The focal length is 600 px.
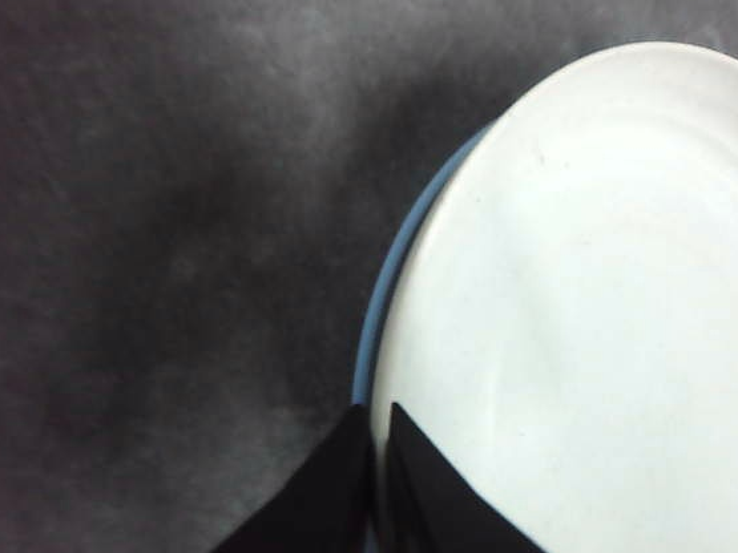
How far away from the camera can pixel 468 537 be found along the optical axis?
0.249ft

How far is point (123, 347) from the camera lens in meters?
0.149

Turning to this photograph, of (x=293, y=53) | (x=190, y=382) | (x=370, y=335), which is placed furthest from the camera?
(x=293, y=53)

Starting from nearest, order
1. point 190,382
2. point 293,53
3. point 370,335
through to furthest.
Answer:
point 370,335
point 190,382
point 293,53

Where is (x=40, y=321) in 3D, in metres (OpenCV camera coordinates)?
(-0.077, 0.010, 0.144)

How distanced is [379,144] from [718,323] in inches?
4.82

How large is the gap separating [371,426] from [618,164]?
0.358 ft

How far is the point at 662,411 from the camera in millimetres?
174

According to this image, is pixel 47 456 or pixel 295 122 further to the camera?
pixel 295 122

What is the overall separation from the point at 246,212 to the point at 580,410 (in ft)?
0.338

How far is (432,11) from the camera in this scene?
0.637 feet

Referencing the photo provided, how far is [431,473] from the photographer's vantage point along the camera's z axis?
9.2 cm

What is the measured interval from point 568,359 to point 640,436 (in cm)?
3.5

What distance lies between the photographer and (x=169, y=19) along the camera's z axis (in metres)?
0.165

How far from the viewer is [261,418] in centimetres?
15.7

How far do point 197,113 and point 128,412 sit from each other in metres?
0.079

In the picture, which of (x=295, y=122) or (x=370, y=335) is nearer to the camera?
(x=370, y=335)

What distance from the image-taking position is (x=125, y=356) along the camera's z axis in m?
0.149

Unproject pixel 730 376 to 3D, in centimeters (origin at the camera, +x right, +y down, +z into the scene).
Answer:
(11.6, 3.2, 19.2)

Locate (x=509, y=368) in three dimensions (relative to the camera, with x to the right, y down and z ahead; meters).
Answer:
(0.034, 0.023, 0.147)

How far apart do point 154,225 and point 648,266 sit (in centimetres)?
14.0

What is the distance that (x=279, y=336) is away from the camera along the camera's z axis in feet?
0.531
